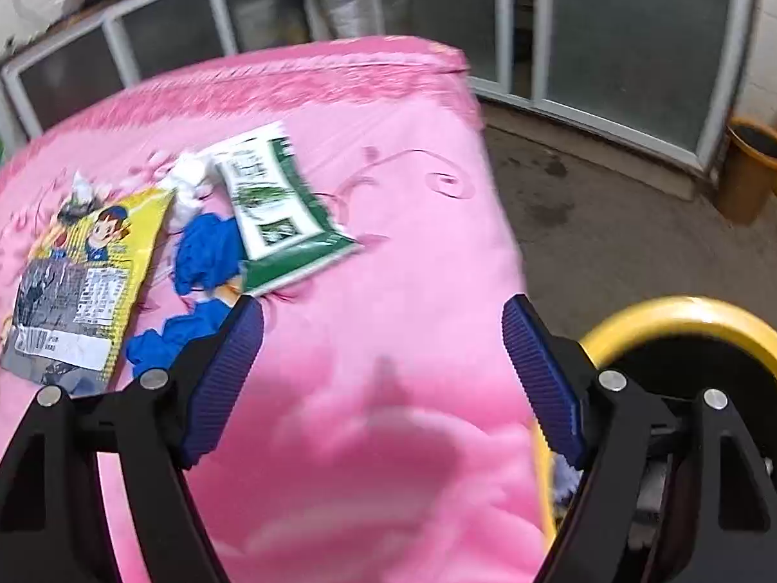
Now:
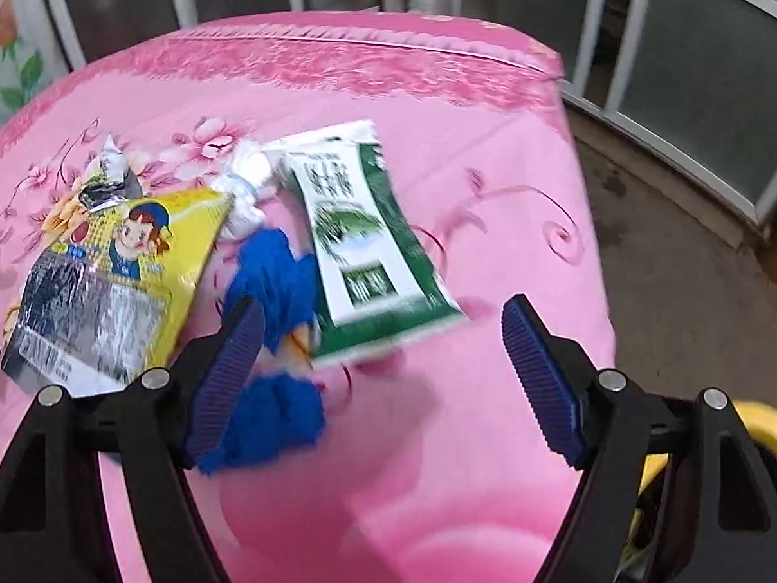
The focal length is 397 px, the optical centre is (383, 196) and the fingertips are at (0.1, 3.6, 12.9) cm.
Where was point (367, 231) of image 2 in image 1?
[278, 198]
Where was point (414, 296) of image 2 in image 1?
[316, 234]
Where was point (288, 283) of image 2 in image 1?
[221, 248]
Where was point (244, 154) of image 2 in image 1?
[183, 161]
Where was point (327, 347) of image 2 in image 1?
[252, 282]
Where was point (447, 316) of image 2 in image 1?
[345, 246]
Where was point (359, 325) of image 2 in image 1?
[273, 259]
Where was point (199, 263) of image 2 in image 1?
[152, 236]
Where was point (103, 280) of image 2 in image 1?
[80, 269]
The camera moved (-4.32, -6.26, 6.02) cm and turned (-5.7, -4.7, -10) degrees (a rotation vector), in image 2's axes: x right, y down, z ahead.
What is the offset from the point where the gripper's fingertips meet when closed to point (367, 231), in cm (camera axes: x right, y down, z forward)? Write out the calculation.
In image 1: (278, 198)
Lens distortion: small
Without the rotation = (278, 198) rotated by (5.7, 4.7, 10) degrees = (316, 144)
Parallax in y = 144 - 231 = -87 px
Pixels from centre = 144 - 196 = -52 px
Depth = (focal length * move down - pixels from centre * move ahead) / parallax = (397 * (-6.26) - (-52) * 6.02) / (-87) = (-2485.22 - (-313.04)) / (-87) = -2172.18 / (-87) = 25.0 cm
Right of the camera = (x - centre x) * depth / focal length = (367 - 383) * 25.0 / 397 = -1.0 cm
Down from the camera = (y - centre y) * depth / focal length = (231 - 196) * 25.0 / 397 = 2.2 cm
Offset = (right, down, depth) - fingertips = (-1.0, 2.2, 25.0) - (0.1, 3.6, 12.9) = (-1.1, -1.4, 12.1) cm
Between the fingers? no
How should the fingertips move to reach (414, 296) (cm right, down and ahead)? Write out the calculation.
In image 1: (316, 234)
Lens distortion: small
Without the rotation = (316, 234) rotated by (5.7, 4.7, 10) degrees = (347, 185)
Parallax in y = 185 - 296 = -111 px
Pixels from centre = 185 - 196 = -11 px
Depth = (focal length * move down - pixels from centre * move ahead) / parallax = (397 * (-6.26) - (-11) * 6.02) / (-111) = (-2485.22 - (-66.22)) / (-111) = -2419 / (-111) = 21.8 cm
Right of the camera = (x - centre x) * depth / focal length = (414 - 383) * 21.8 / 397 = 1.7 cm
Down from the camera = (y - centre y) * depth / focal length = (296 - 196) * 21.8 / 397 = 5.5 cm
Offset = (right, down, depth) - fingertips = (1.7, 5.5, 21.8) - (0.1, 3.6, 12.9) = (1.6, 1.9, 8.9) cm
Between the fingers? no
